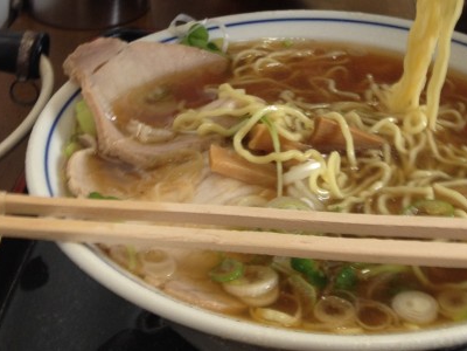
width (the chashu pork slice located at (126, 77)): 5cm
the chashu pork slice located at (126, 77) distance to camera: 38cm
